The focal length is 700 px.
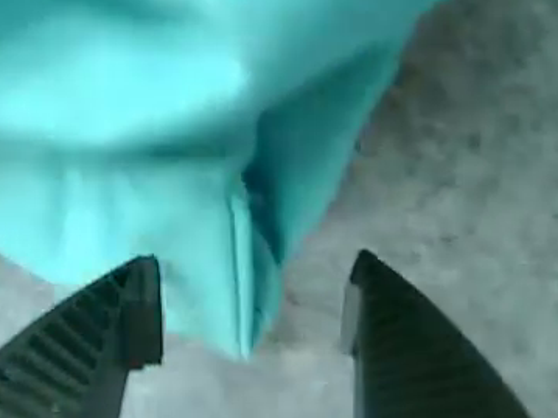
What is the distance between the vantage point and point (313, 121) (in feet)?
0.42

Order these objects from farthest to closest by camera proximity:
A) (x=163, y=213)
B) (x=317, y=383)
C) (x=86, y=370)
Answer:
(x=317, y=383), (x=163, y=213), (x=86, y=370)

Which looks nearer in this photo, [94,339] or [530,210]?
[94,339]

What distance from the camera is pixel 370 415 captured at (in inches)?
3.70

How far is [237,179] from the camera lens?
11.9 centimetres

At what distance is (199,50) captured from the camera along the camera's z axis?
9.0 cm

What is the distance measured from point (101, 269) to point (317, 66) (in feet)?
0.21

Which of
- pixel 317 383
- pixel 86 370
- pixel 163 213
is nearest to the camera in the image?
pixel 86 370

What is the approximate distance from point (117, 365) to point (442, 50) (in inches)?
3.40

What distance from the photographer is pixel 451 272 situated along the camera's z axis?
160 mm

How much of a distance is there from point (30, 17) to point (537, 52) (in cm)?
9.7

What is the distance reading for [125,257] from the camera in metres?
0.13

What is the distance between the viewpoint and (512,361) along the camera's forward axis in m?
0.17

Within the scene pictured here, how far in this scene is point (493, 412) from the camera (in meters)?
0.10

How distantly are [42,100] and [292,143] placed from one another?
0.157 ft

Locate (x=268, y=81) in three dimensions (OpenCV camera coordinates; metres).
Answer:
(-0.001, -0.016, 0.088)

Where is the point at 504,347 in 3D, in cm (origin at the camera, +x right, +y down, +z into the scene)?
(5.0, 3.1, 16.8)

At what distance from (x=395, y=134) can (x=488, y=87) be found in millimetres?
20

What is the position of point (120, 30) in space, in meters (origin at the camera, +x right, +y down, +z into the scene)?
(-0.023, -0.026, 0.098)

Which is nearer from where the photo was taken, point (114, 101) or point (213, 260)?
point (114, 101)

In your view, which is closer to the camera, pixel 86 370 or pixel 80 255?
pixel 86 370

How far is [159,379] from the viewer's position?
168 mm

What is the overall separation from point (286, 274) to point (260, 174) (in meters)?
0.03
